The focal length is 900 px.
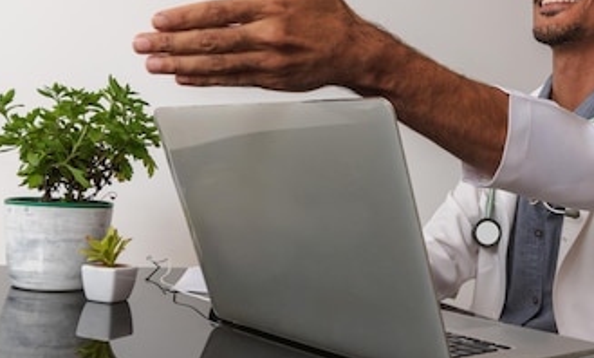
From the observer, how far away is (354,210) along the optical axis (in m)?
0.67

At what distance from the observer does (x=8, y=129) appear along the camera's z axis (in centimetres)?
115

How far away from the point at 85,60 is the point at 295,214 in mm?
1073

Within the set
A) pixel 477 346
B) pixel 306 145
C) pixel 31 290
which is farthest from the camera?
pixel 31 290

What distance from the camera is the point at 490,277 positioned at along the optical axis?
152 cm

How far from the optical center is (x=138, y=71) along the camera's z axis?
1.73m

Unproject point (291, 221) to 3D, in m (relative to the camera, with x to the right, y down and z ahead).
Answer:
(0.00, 0.03, 0.73)

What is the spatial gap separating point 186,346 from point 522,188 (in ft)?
1.16

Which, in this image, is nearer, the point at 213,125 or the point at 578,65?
the point at 213,125

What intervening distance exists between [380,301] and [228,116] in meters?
0.20

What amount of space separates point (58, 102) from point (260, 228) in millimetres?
515

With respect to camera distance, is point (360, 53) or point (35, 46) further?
point (35, 46)

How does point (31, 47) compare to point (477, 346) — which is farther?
point (31, 47)

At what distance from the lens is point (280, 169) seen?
71 cm

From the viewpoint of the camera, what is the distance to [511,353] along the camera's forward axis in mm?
775

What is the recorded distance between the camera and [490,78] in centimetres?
214

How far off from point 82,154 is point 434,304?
2.13ft

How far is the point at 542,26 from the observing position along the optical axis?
66.9 inches

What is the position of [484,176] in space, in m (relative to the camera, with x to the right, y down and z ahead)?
(0.18, 0.00, 0.86)

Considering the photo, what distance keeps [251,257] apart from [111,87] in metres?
0.49

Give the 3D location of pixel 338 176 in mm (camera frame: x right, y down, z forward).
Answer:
(31, -2, 663)

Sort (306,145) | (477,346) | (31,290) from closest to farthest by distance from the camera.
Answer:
(306,145), (477,346), (31,290)

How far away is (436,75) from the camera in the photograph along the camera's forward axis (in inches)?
30.1
